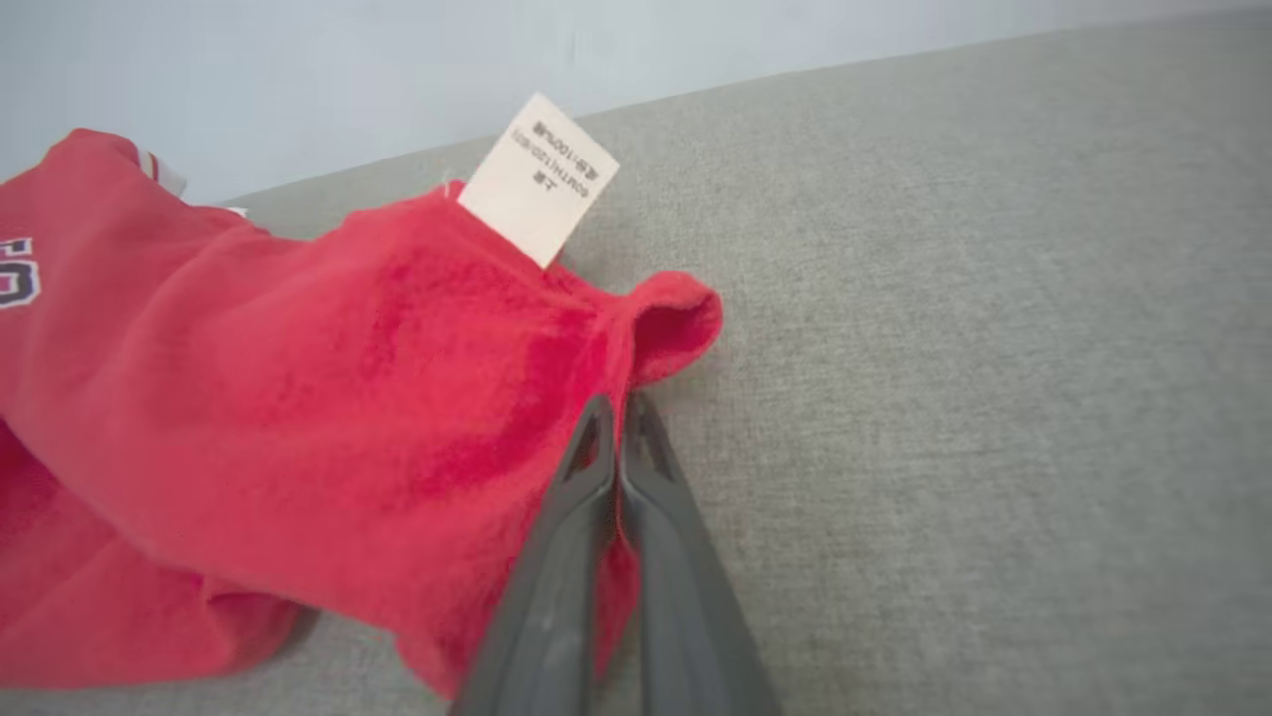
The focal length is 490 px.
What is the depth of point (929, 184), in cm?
15.2
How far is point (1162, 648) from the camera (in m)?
0.071
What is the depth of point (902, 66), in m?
0.227
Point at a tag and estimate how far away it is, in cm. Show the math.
Location: (545, 172)
Endpoints: (499, 233), (580, 128)
Apparent size = sqrt((580 - 499)^2 + (233 - 128)^2) = 133 px
True size: about 3.5 cm
Depth = focal length * true size / apparent size = 490 * 3.5 / 133 = 12.9 cm
